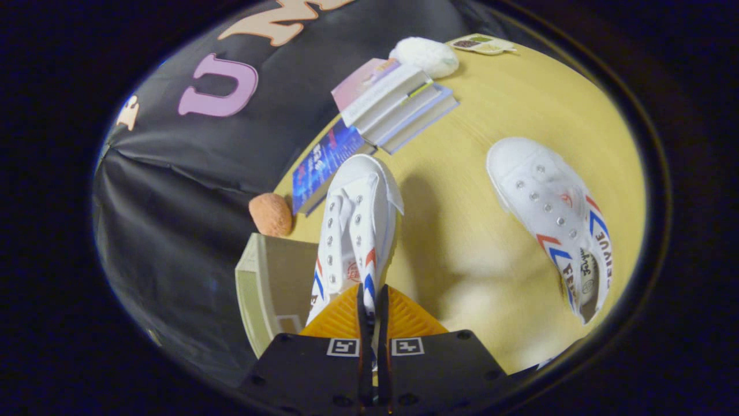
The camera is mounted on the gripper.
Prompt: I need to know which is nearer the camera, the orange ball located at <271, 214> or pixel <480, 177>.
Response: pixel <480, 177>

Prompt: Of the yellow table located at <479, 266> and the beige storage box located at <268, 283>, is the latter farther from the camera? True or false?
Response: false

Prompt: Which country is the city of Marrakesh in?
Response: Morocco

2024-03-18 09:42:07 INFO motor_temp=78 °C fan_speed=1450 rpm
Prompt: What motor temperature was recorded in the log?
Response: 78 °C

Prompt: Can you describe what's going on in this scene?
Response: A gripper with orange fingertips is reaching toward a white lace-up shoe on a yellow tabletop, with another similar shoe off to the right. Nearby are some books, a beige box and a few small items. Behind them is a dark covering decorated with large colorful letters.

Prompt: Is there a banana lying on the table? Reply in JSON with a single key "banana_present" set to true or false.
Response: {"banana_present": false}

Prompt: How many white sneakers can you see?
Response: There are two white sneakers.

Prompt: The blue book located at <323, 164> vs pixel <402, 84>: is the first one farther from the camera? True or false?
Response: true

